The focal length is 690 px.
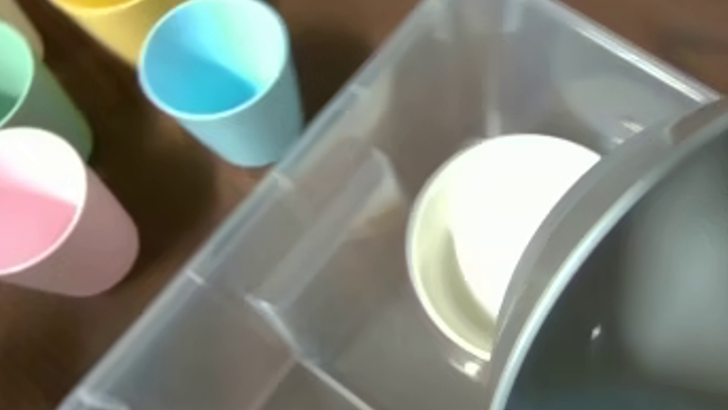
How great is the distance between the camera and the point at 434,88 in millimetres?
339

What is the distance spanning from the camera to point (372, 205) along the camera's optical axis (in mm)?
348

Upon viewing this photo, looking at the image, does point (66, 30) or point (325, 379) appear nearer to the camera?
point (325, 379)

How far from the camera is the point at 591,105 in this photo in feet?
1.020

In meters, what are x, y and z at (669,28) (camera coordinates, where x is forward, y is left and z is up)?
(0.441, -0.207, 0.120)

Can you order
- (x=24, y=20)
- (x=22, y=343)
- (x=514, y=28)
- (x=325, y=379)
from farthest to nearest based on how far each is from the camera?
(x=24, y=20) > (x=22, y=343) > (x=325, y=379) > (x=514, y=28)

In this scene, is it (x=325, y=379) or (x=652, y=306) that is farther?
(x=325, y=379)

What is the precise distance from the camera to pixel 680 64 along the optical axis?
43.0 cm

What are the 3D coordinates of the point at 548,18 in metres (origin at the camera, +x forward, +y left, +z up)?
(0.294, -0.081, 0.082)

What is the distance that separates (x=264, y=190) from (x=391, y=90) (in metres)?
0.074

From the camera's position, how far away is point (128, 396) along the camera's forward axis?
0.275 m

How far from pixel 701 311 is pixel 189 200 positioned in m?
0.352

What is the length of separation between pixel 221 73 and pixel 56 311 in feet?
0.547

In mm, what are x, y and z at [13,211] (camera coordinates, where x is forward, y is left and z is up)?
(401, 184, -4)

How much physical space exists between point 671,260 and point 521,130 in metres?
0.238

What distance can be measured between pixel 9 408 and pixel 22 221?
0.103 metres

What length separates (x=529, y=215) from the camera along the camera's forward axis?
0.377 m

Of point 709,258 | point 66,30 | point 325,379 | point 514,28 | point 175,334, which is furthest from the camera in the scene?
point 66,30

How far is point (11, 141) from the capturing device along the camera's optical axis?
14.69 inches

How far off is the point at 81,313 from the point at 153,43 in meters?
0.161

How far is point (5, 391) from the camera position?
1.354 ft

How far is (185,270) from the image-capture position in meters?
0.275

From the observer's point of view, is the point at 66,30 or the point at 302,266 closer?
the point at 302,266
